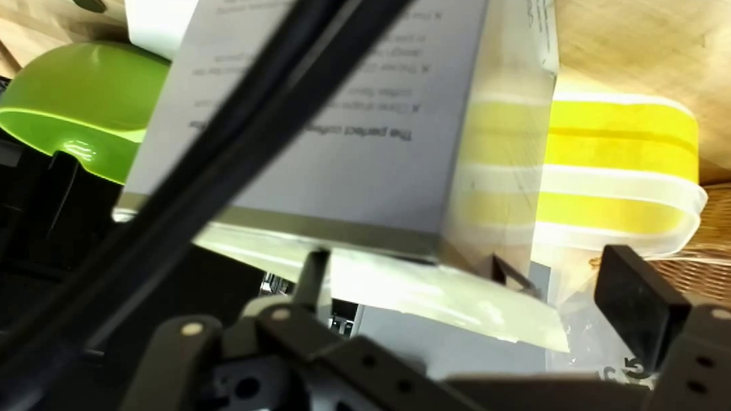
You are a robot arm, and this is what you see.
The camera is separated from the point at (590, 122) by 287 millimetres.
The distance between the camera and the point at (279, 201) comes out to 134 millimetres.
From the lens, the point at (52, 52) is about 364 millimetres away.
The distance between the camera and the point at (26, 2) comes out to 380 millimetres.
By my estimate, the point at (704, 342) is 97 millimetres from the camera.
